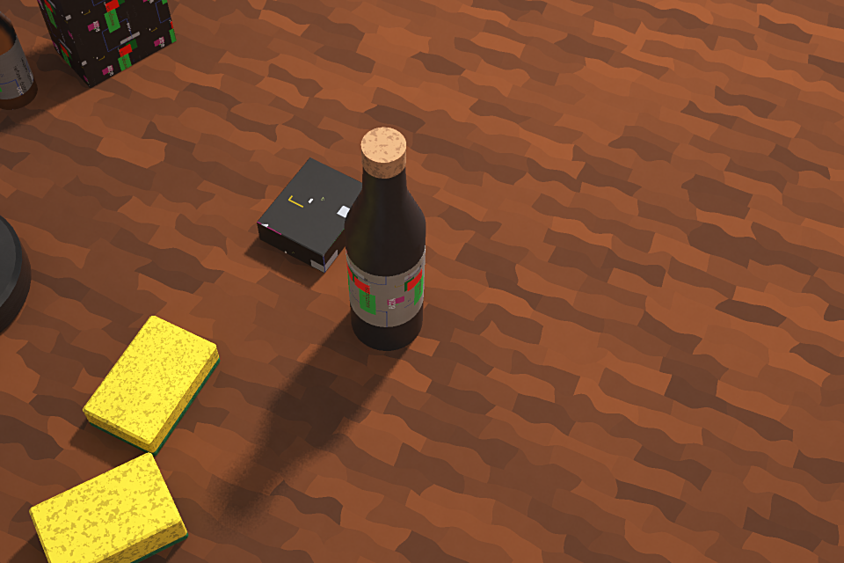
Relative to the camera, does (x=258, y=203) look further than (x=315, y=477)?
Yes

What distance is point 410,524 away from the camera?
0.838 m

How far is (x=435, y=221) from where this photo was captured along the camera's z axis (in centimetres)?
98.6

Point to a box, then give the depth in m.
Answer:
(310, 215), 0.953 m

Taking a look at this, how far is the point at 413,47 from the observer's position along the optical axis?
109.6cm

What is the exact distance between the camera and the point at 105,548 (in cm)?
78.5

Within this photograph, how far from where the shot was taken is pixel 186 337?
35.00 inches

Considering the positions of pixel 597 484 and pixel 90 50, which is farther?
pixel 90 50

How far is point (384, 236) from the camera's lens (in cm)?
78.6

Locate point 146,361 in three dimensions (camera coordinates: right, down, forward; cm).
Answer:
(-21.7, 6.3, 87.7)

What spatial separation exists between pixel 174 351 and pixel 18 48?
1.109 ft

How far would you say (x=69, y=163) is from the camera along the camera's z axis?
1.013m

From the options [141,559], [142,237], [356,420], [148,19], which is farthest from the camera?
[148,19]

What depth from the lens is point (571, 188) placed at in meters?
1.008

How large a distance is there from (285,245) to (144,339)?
0.145 metres

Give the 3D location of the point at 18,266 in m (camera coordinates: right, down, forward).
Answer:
(-0.332, -0.012, 0.914)

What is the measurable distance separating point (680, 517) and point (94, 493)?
0.437 meters

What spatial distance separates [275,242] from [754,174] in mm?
440

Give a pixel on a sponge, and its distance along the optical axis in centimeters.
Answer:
(152, 385), 86.6 centimeters
